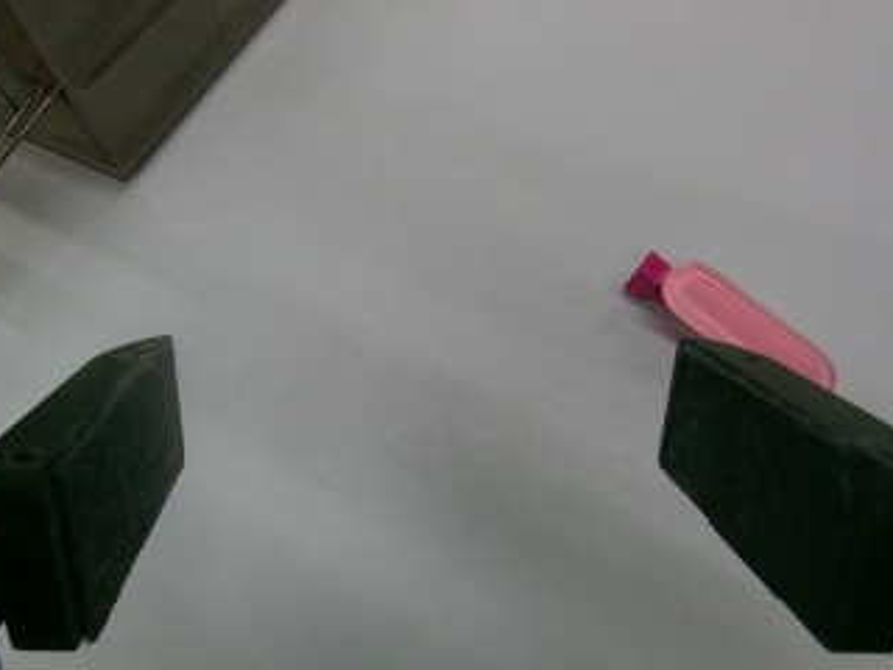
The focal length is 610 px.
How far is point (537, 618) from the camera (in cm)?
13.1
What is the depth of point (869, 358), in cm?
15.0
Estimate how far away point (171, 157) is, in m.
0.198
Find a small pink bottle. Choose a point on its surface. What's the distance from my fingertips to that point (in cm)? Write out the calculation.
Where the fingertips would meet: at (420, 370), depth: about 11.2 cm
Small pink bottle: at (738, 319), depth: about 15.1 cm
Ahead = object depth - fingertip depth = 15.1 - 11.2 = 3.9 cm
Right of the fingertips: about 8.3 cm
Down from the fingertips: about -1.0 cm
Distance = sqrt(ahead^2 + right^2 + down^2) = sqrt(3.9^2 + 8.3^2 + (-1.0)^2) = 9.2 cm
